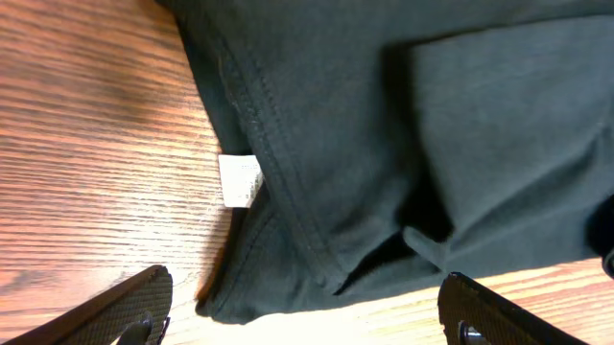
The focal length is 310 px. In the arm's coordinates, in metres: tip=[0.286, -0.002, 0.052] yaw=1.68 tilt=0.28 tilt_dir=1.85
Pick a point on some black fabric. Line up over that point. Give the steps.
Black fabric: at (418, 108)
Spot straight below the gripper: (272, 195)
Gap right in the picture ≈ 0.073 m
Gap up in the picture ≈ 0.038 m
Picture right, in the arm's axes = (cos(yaw), sin(yaw)) = (cos(1.68), sin(1.68)) = (-0.109, 0.994)
Picture up, in the arm's axes = (-sin(yaw), cos(yaw)) = (-0.994, -0.109)
Move = gap right × picture right + gap up × picture up = 0.073 × (-0.109, 0.994) + 0.038 × (-0.994, -0.109) = (-0.046, 0.068) m
New position = tip + move = (0.286, -0.002) + (-0.046, 0.068) = (0.240, 0.066) m
Distance to move = √((-0.046)² + 0.068²) = 0.082 m
Lined up before the move (within 0.02 m)? 0.082 ≥ 0.02, so no
